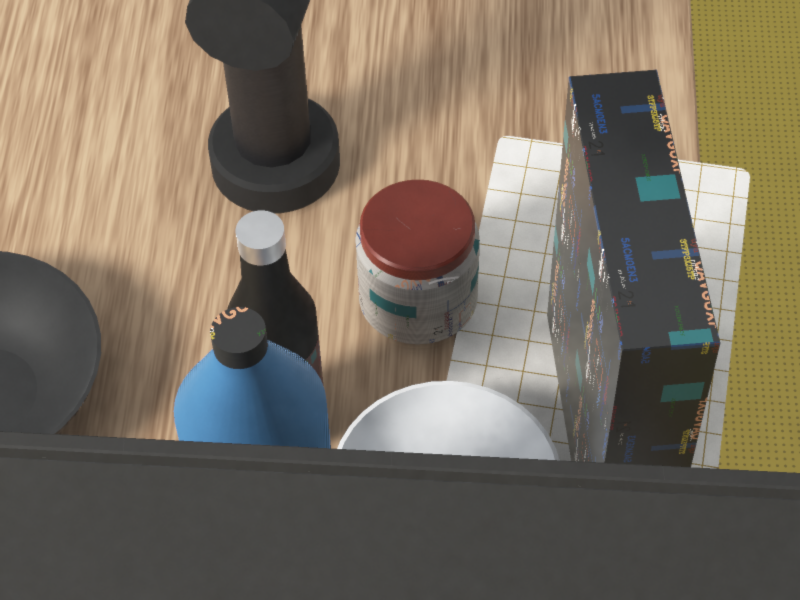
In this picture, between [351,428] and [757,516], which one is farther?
[351,428]

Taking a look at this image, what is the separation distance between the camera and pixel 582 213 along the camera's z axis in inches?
43.60

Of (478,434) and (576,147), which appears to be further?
(478,434)

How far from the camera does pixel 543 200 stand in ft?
4.590

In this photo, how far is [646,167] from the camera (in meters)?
1.074

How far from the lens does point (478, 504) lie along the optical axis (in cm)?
75.2

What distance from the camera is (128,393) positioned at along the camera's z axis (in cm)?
130.3

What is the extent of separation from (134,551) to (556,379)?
54.9 centimetres

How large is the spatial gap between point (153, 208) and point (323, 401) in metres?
0.431

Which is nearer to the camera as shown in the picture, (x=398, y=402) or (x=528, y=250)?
(x=398, y=402)

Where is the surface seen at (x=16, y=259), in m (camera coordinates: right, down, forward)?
(-0.283, -0.030, 1.311)

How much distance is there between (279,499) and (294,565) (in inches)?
2.45

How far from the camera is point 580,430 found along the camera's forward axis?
3.937 feet

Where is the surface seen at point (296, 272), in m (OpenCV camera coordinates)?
(-0.079, -0.021, 1.363)

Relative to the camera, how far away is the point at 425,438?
4.142 ft

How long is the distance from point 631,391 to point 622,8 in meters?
0.573

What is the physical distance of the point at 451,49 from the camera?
4.902 feet
